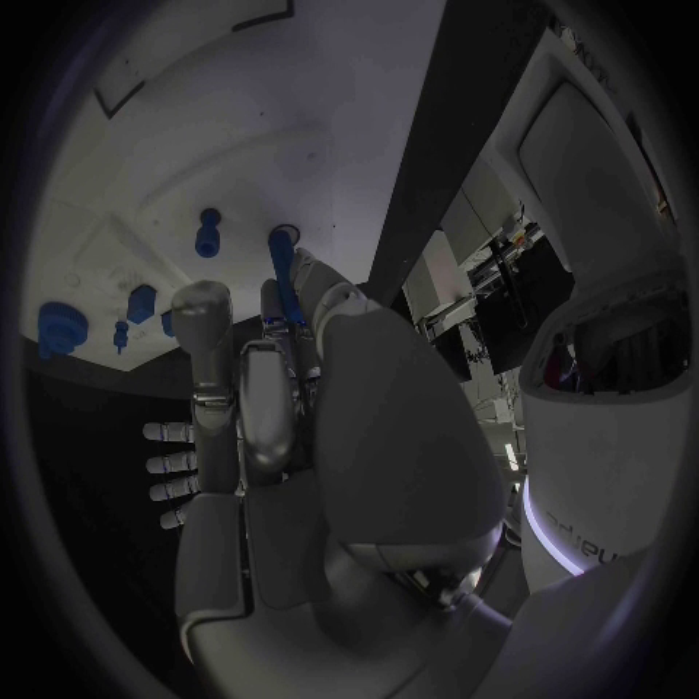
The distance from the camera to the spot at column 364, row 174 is 11 cm.
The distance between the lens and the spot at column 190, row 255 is 10 cm.
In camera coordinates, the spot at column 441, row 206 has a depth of 16 cm.
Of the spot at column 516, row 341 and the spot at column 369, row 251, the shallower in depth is the spot at column 369, row 251.
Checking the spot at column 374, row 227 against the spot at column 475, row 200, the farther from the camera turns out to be the spot at column 475, row 200.
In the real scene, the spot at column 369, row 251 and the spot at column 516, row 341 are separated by 104 cm, point to point.
